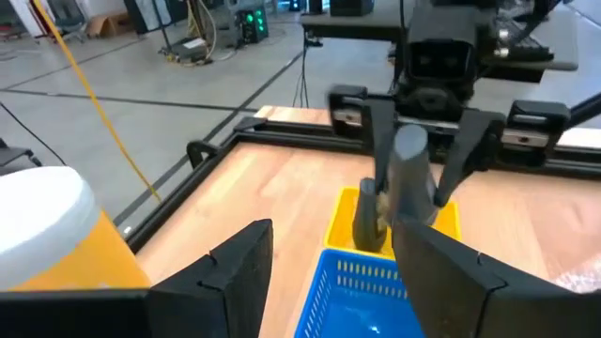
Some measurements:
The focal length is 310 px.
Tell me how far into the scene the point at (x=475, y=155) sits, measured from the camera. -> 22.9 centimeters
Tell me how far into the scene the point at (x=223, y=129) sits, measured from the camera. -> 251.2 centimeters
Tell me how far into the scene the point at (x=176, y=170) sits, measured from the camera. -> 208.9 centimeters
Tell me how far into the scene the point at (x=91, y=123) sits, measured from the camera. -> 286.5 centimeters
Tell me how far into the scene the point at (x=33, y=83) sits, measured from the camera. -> 402.8 centimeters
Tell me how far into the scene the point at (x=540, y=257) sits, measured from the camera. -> 37.7 centimeters
